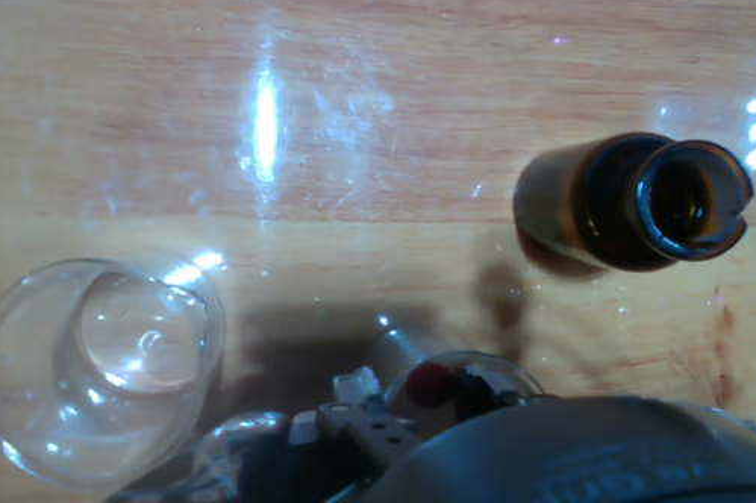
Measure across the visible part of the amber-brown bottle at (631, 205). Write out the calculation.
True size: about 5.3 cm
Endpoints: (622, 269), (642, 132)
Size in pixels = sqrt((642 - 622)^2 + (269 - 132)^2) = 138 px
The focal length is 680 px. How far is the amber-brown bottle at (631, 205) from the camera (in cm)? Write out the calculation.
Distance from the camera = focal length * true size / size in pixels = 680 * 5.3 / 138 = 26.1 cm
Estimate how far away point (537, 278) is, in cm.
34.1
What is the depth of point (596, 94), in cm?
33.9
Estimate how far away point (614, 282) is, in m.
0.34
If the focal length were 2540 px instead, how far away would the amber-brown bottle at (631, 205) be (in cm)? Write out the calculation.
Distance from the camera = focal length * true size / size in pixels = 2540 * 5.3 / 138 = 97.6 cm
